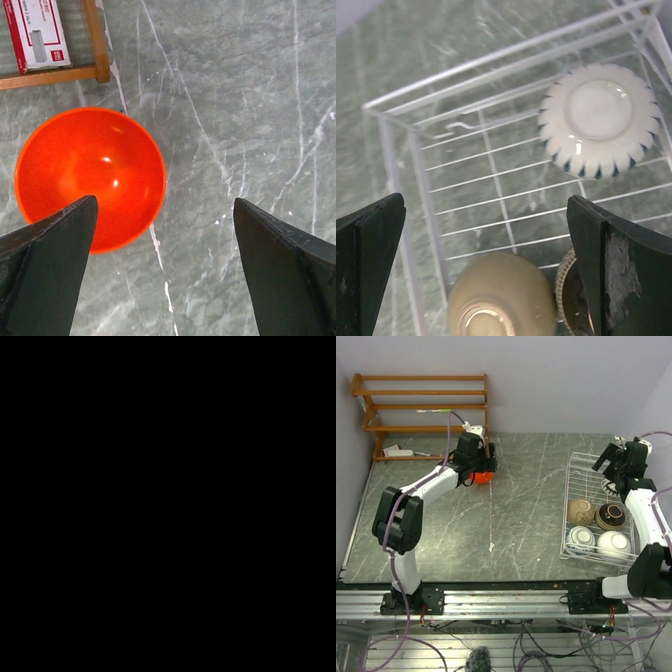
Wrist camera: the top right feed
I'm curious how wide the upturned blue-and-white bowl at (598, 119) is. Roughly 10.2 cm.
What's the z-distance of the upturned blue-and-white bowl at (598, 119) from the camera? Roughly 23.0 cm.
